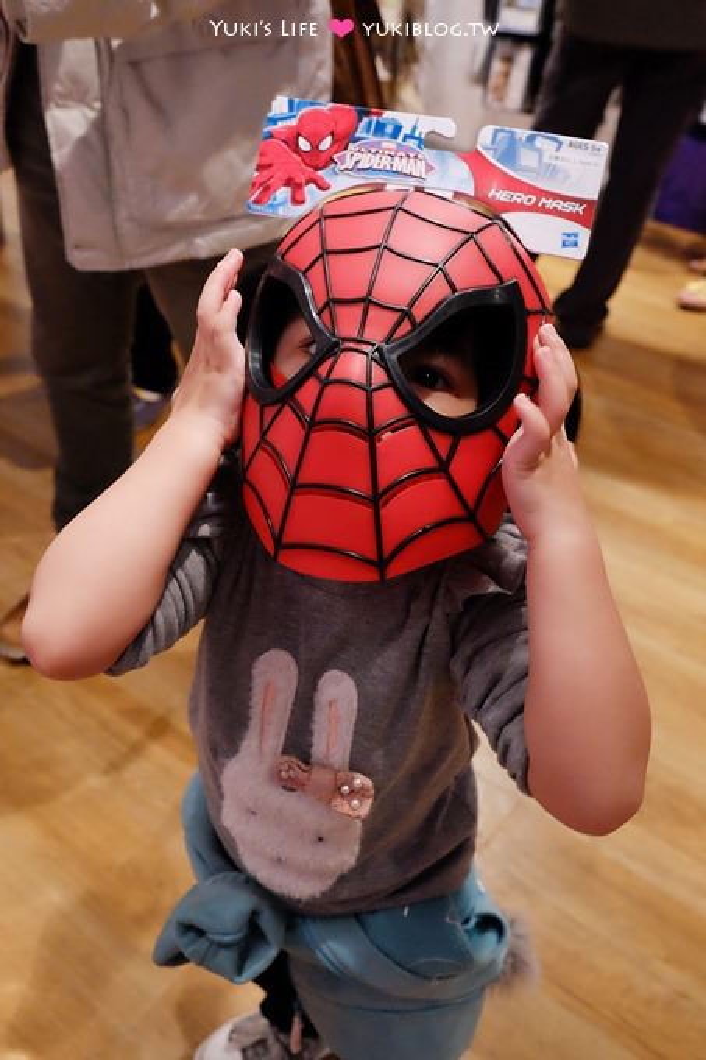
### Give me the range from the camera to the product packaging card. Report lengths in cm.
91.2 cm

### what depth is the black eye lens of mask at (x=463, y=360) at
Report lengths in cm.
88.5 cm

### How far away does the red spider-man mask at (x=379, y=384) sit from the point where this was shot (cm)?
83.9 cm

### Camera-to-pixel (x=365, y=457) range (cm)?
84.6 cm

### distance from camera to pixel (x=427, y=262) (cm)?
84.7 cm

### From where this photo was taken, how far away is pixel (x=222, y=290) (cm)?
91.3 cm

